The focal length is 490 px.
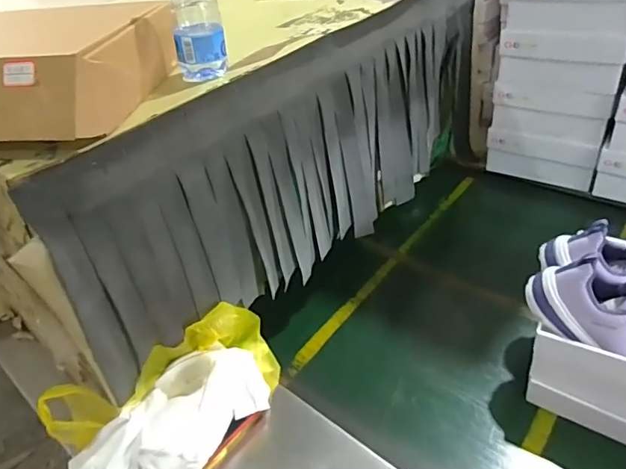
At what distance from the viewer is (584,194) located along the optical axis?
112.7 cm

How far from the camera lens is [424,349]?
1.202m

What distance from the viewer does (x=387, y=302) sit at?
1.258 meters

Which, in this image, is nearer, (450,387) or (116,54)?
(116,54)

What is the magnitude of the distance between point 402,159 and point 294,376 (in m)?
0.515

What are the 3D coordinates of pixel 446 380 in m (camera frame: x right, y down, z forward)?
(0.213, 0.231, 0.827)

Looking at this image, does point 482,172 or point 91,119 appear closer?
point 91,119

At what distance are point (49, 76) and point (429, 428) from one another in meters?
0.686

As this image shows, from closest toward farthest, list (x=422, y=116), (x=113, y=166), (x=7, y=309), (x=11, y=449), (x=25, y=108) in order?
(x=25, y=108) → (x=113, y=166) → (x=7, y=309) → (x=422, y=116) → (x=11, y=449)

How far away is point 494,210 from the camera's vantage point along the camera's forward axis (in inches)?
50.73

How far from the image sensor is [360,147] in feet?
2.960

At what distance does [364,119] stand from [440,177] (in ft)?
1.589

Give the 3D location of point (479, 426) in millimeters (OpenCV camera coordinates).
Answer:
(238, 273, 748)

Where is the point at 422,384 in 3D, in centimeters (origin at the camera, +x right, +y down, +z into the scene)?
(17.6, 23.9, 83.1)

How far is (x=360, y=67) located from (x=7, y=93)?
0.552 metres

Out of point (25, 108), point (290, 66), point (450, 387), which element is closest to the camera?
point (25, 108)

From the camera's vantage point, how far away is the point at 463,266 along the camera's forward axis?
1356 millimetres

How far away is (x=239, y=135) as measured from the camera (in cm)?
65.5

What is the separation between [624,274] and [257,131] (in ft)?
1.813

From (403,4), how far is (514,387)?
2.209ft

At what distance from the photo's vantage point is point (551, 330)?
708mm

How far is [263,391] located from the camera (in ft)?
2.468

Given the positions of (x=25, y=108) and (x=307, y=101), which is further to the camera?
(x=307, y=101)
